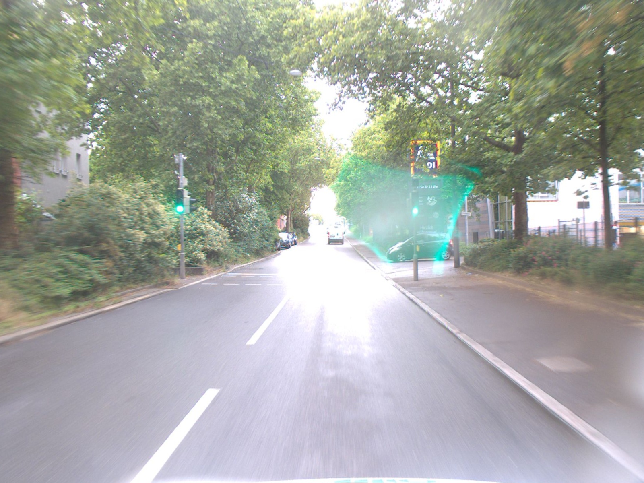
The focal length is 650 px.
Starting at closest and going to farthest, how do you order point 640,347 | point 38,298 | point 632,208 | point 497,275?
point 640,347
point 38,298
point 497,275
point 632,208

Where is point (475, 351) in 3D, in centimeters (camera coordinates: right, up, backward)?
(212, -145, -889)

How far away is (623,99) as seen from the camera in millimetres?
13605

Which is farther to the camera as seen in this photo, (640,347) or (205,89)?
(205,89)

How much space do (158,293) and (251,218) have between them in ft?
69.2

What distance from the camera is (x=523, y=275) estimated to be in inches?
777

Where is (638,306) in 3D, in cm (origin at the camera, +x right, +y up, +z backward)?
(571, -111, -1150)

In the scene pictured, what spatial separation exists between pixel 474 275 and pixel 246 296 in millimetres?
9853

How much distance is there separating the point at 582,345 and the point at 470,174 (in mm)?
15051

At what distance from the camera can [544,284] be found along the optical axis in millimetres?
16900

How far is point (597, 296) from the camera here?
13.3 meters

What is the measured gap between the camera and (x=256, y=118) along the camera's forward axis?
35.0 meters

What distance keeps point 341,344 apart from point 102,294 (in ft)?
23.0

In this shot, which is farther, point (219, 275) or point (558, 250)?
point (219, 275)

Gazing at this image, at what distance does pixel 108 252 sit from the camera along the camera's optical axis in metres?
15.4

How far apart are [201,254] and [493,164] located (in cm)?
1169

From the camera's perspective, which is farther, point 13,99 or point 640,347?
point 13,99

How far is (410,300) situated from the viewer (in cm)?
1628

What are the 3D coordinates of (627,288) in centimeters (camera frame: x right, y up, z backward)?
(602, -88, -1255)

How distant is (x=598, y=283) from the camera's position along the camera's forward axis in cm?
1374

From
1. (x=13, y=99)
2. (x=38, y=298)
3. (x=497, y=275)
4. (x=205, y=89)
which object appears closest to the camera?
(x=13, y=99)

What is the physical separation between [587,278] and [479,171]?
31.5 feet

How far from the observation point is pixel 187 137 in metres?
29.2
